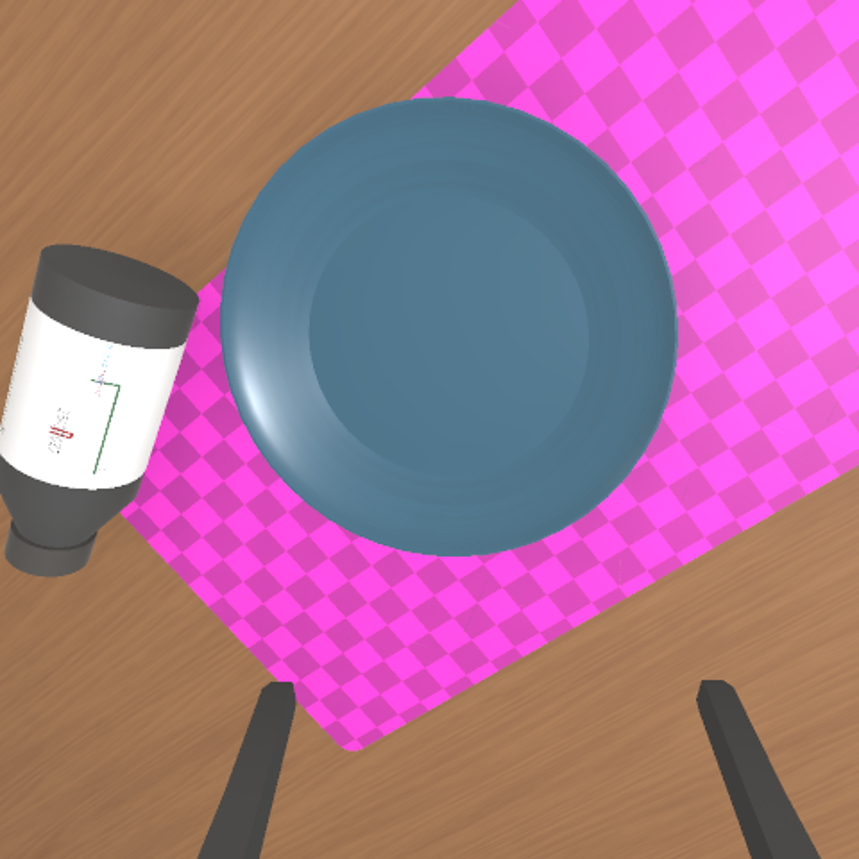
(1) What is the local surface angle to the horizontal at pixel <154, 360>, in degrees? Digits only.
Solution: 68
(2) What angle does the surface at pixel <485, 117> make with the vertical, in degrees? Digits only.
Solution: 55
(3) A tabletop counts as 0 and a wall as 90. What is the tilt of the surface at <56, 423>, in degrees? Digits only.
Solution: 10
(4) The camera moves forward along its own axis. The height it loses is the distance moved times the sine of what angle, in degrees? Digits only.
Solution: 70
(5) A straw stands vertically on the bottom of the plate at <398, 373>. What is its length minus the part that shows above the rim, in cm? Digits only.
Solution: 1.4
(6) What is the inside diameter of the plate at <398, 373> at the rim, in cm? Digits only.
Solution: 16.0
